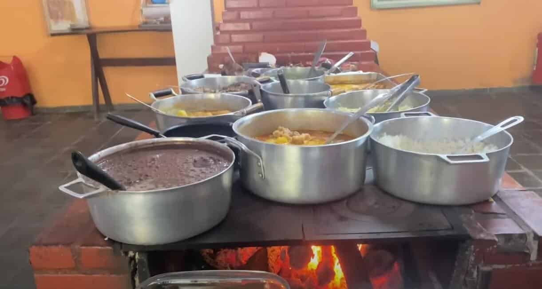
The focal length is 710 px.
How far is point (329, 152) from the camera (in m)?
1.70
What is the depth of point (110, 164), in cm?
177.6
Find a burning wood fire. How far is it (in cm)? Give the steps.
Pixel: (313, 266)
Edges: (203, 254), (399, 272)
Span in the image = √((399 − 203)² + (272 − 254)²) = 197 px
True span ≈ 55.1 cm
Depth = focal length × true span ÷ span in the image = 710 × 55.1 ÷ 197 = 198.6 cm
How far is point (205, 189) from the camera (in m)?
1.62
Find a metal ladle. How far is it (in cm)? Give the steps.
Pixel: (378, 102)
Edges: (326, 141), (418, 77)
Span in the image = √((418 − 326)² + (141 − 77)²) = 112 px
True span ≈ 32.5 cm
Depth = focal length × true span ÷ span in the image = 710 × 32.5 ÷ 112 = 206.0 cm
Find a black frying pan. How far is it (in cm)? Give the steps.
Pixel: (177, 129)
Edges: (108, 119), (235, 132)
Span in the image = √((235 − 108)² + (132 − 119)²) = 128 px
True span ≈ 36.5 cm
Depth = focal length × true span ÷ span in the image = 710 × 36.5 ÷ 128 = 202.5 cm
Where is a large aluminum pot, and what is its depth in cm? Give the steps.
Pixel: (158, 204)
Edges: (61, 190), (230, 191)
Span in the image = √((230 − 61)² + (191 − 190)²) = 169 px
True span ≈ 38.6 cm
Depth = focal length × true span ÷ span in the image = 710 × 38.6 ÷ 169 = 162.2 cm
